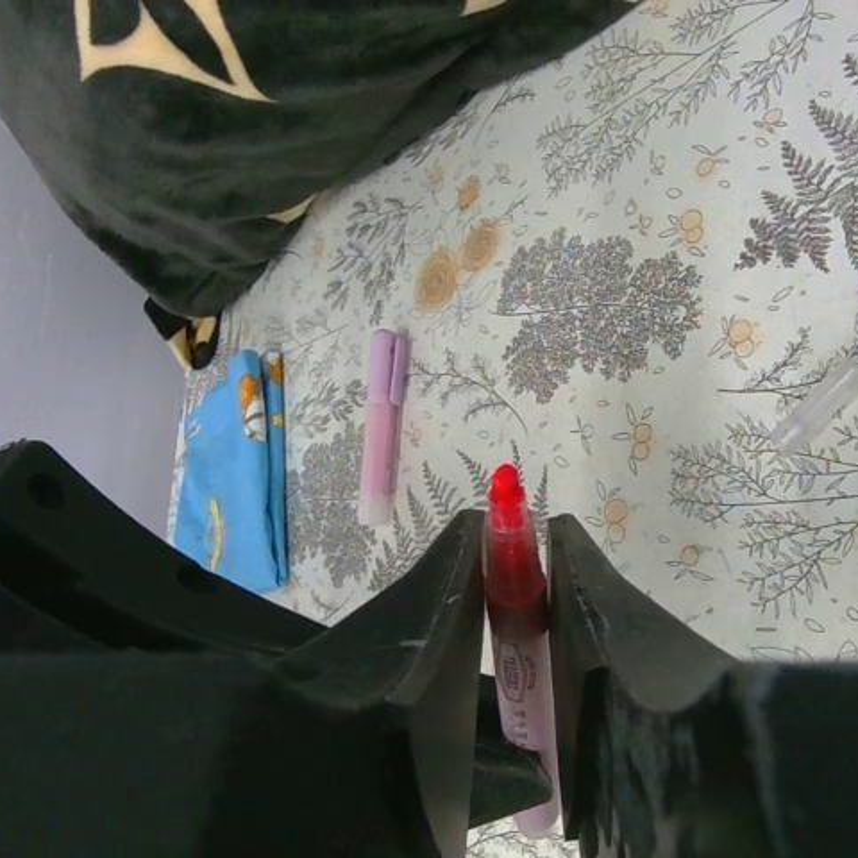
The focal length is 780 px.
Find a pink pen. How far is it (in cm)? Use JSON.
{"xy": [388, 347], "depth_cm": 46.3}
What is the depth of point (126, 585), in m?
0.145
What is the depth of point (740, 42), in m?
0.334
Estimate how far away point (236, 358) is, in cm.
57.5
